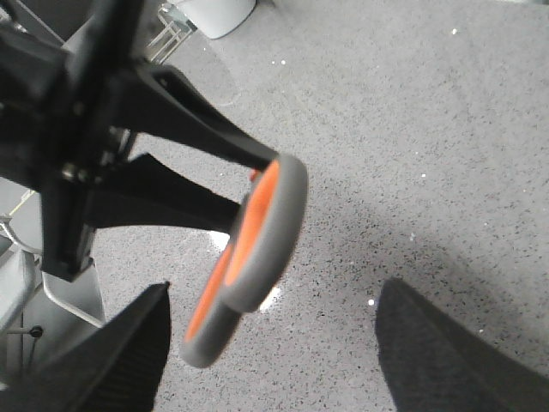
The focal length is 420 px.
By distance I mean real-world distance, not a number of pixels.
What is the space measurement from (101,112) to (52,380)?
12.9cm

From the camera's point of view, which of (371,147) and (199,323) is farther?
(371,147)

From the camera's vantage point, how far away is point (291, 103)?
0.61 metres

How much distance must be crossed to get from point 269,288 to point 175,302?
1.358ft

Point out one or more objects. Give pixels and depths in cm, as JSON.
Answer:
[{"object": "grey counter", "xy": [412, 129], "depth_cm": 44.9}]

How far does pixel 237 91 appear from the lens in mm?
732

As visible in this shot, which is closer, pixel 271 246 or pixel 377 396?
pixel 271 246

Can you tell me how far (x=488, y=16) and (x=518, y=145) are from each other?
0.20 m

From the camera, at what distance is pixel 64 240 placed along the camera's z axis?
202mm

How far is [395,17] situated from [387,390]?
48.6 cm

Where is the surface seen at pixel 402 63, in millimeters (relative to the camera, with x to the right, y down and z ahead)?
(154, -165, 522)

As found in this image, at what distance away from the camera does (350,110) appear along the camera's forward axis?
526 mm

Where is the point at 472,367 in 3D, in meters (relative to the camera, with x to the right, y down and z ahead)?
(0.033, 0.029, 0.072)

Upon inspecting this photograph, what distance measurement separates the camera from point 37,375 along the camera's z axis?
2.78 inches

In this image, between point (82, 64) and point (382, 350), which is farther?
point (82, 64)

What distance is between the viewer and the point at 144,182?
197 mm

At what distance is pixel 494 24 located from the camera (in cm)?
47.2

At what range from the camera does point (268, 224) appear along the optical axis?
0.12 meters
